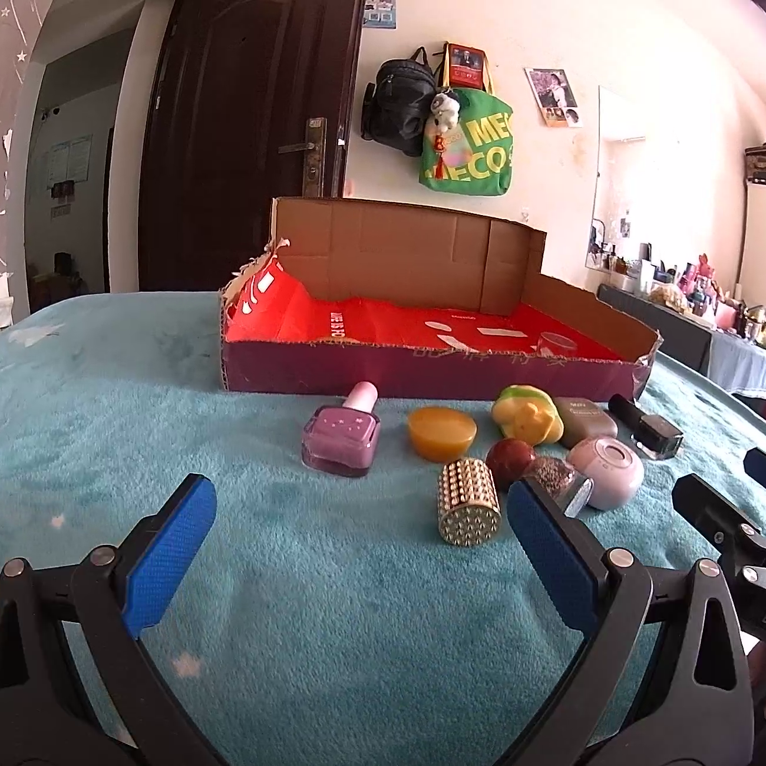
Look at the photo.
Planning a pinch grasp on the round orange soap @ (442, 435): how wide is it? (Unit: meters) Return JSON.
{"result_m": 0.035}
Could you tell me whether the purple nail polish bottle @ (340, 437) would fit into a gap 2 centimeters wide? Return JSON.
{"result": false}
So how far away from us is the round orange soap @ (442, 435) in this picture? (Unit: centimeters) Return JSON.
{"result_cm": 18.2}
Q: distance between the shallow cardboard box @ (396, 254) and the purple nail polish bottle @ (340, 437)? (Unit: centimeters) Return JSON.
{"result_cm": 34.2}
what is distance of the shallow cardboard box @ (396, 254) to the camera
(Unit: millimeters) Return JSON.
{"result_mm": 450}
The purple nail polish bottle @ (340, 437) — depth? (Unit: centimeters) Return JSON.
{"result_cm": 16.8}
